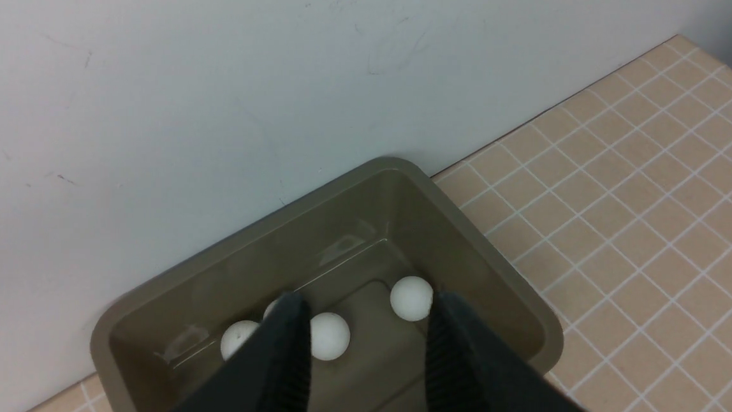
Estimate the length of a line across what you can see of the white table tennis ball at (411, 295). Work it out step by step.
Actual size ~ 3.9 cm
Edge pixels: (405, 319), (416, 277)
Size in pixels = sqrt((416 - 405)**2 + (319 - 277)**2) = 43 px
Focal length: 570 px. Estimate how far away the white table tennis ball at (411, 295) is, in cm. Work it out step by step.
Depth = focal length * actual size / size in pixels = 570 * 3.9 / 43 = 51.7 cm
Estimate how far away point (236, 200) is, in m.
0.459
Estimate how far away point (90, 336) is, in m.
0.471
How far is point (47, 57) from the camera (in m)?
0.281
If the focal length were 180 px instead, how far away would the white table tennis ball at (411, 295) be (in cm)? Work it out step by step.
Depth = focal length * actual size / size in pixels = 180 * 3.9 / 43 = 16.3 cm
